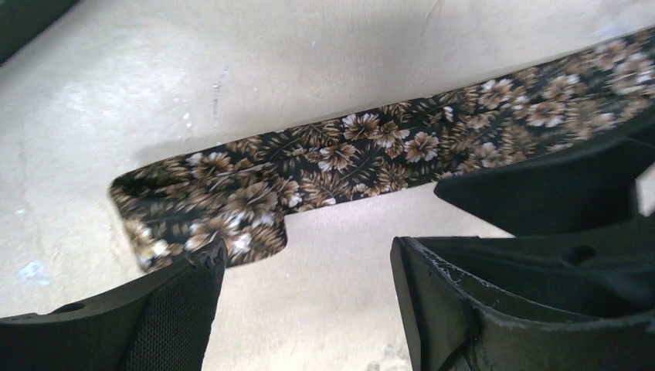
Is the fabric @ [222, 192] on the left or right of the gripper as seen in the photo? Relative to the gripper, the fabric @ [222, 192] is on the left.
How much approach distance remains between the fingertips and the fabric @ [222, 192]? No need to be exact. The remaining forward travel before the fingers are even with the fabric @ [222, 192] is 0.03 m.
